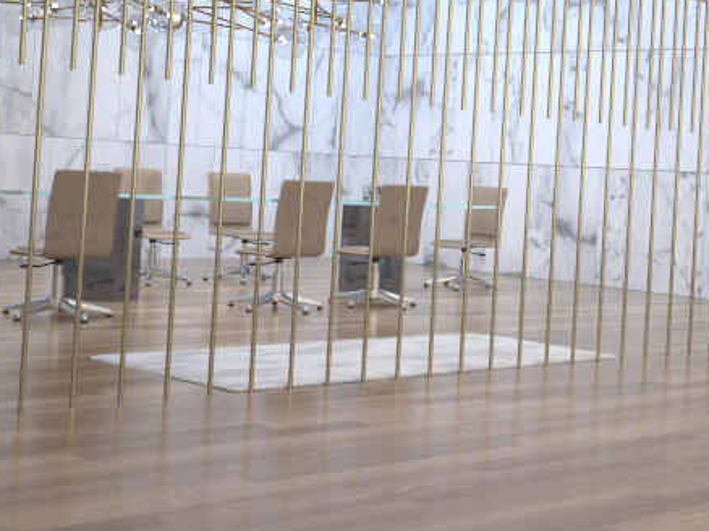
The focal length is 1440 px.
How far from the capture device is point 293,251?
10888 mm

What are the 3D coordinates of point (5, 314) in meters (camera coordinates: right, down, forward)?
(-2.31, 0.31, 9.92)

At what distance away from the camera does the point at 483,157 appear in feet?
53.7

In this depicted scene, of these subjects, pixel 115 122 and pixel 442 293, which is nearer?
pixel 442 293

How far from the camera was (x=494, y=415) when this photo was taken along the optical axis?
22.1 ft

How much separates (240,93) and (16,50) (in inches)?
108

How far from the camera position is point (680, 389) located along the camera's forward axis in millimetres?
7817

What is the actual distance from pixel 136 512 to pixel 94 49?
96.7 inches

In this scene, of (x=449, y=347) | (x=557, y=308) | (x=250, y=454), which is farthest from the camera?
(x=557, y=308)

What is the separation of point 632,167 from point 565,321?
2552 millimetres

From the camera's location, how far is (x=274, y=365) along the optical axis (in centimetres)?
792

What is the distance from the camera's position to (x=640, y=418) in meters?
6.81

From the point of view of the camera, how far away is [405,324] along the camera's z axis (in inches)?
412

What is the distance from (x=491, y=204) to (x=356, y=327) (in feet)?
11.7

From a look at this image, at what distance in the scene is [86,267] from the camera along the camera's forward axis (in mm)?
11094

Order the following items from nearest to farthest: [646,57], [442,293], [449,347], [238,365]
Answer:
[238,365], [449,347], [442,293], [646,57]

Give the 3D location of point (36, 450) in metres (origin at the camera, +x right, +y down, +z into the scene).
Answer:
(-1.17, 0.68, 5.55)

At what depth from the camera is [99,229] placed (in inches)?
385

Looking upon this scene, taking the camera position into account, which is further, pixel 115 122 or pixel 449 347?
pixel 115 122

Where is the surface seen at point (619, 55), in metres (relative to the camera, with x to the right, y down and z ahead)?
(2.78, -2.20, 14.85)

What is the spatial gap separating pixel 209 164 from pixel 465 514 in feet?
38.6

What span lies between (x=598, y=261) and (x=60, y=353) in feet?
26.6
